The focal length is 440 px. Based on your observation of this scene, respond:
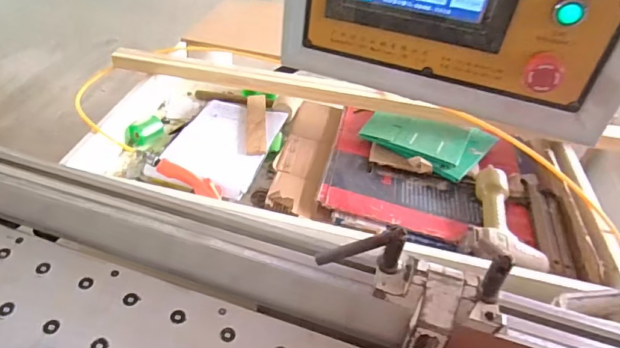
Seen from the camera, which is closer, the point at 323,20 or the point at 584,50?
the point at 584,50

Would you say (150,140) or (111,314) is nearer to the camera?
(111,314)

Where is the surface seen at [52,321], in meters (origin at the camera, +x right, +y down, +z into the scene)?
(-0.358, 0.205, 0.588)

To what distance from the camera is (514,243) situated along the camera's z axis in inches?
31.59

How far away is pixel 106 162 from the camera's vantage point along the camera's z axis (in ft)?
3.034

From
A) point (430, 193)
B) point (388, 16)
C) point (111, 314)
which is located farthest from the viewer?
point (430, 193)

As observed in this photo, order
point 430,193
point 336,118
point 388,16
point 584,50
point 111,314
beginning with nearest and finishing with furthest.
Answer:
1. point 584,50
2. point 388,16
3. point 111,314
4. point 430,193
5. point 336,118

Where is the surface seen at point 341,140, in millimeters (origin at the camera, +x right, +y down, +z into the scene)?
(71, -78, 1049)

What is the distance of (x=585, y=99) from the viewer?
0.520 meters

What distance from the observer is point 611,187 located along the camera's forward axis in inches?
46.51

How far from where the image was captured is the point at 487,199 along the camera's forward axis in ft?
3.013

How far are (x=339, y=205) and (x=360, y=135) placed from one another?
238mm

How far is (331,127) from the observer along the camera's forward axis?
1.126 metres

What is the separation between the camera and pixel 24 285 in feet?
2.032

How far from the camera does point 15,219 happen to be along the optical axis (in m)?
0.747

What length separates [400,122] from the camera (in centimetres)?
105.6

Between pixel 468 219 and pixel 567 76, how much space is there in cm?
45.1

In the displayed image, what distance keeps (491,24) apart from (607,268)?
50.3 cm

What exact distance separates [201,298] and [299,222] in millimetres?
254

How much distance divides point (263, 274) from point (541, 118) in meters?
0.453

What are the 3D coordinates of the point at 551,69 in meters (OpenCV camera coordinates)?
(0.247, -0.109, 0.484)

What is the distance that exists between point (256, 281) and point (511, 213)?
0.537 m

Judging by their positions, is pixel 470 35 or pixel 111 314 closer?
pixel 470 35
